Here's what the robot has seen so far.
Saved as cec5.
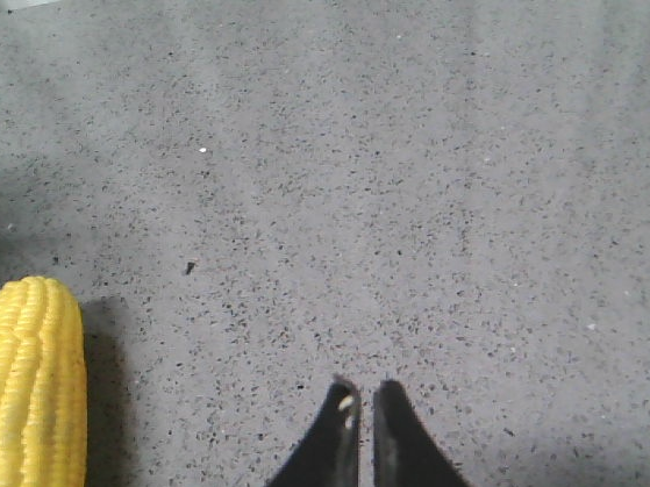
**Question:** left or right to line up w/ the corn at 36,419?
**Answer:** left

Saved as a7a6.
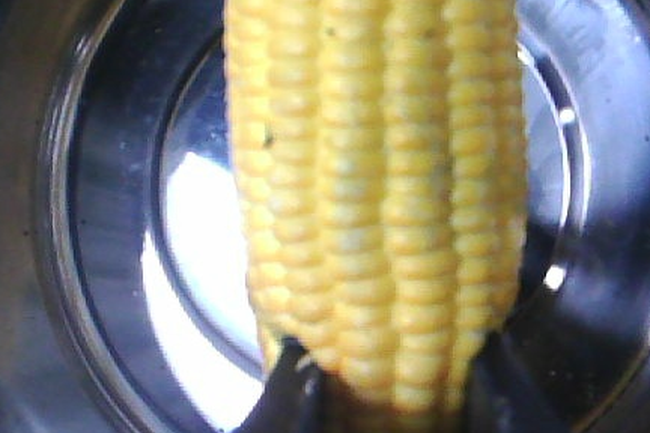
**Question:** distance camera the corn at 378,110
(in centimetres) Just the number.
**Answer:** 8.8

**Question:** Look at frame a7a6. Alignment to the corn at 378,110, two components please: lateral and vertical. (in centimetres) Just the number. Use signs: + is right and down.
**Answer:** [-0.1, -4.9]

